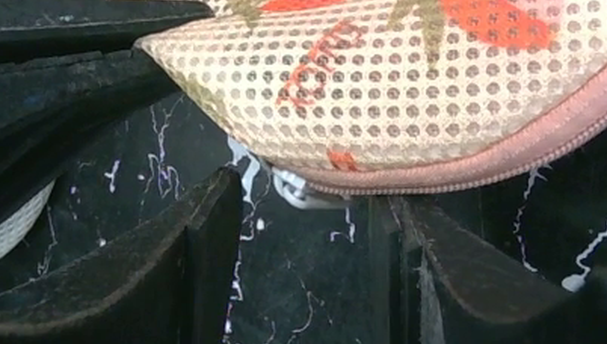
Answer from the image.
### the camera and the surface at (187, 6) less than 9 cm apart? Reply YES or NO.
NO.

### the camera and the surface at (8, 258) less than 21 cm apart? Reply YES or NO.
NO.

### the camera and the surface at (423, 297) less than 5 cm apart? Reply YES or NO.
NO.

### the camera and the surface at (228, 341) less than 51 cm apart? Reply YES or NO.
YES.

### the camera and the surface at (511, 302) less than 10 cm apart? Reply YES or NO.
YES.

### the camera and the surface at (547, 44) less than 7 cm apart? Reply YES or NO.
NO.

